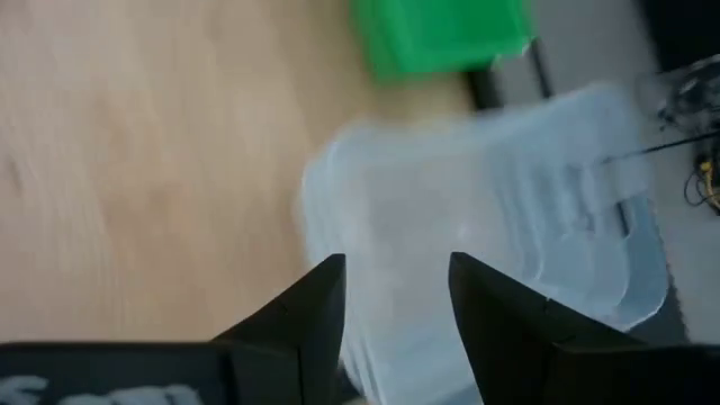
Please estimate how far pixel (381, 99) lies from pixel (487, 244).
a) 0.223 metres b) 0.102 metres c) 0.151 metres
c) 0.151 metres
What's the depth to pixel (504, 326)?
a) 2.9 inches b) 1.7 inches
a) 2.9 inches
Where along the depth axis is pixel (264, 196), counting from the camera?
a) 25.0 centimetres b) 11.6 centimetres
a) 25.0 centimetres
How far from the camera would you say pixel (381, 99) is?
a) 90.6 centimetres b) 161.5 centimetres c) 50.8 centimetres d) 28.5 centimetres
d) 28.5 centimetres
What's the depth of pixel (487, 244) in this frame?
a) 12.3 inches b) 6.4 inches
a) 12.3 inches
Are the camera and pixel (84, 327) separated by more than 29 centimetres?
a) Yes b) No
b) No
